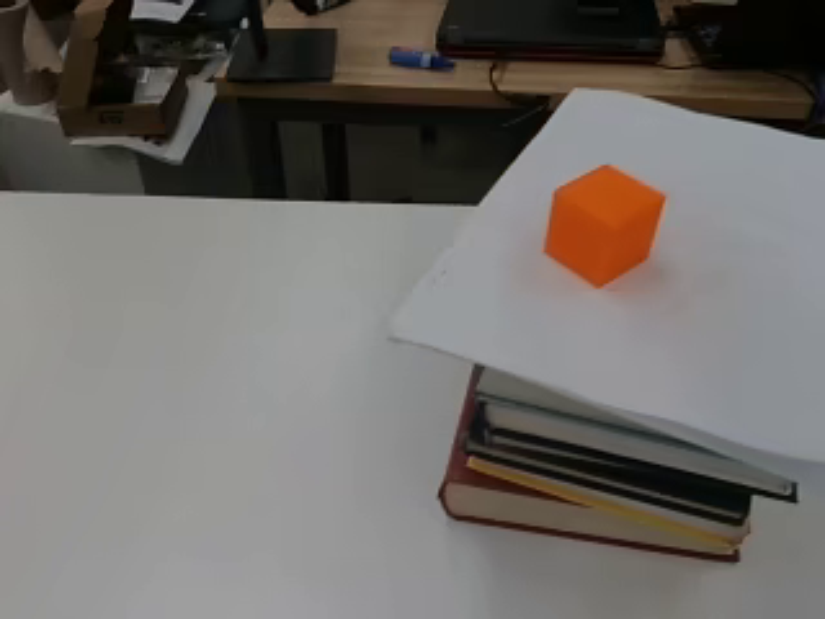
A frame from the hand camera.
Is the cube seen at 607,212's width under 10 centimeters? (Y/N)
Y
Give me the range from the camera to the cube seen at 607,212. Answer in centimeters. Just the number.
38.5
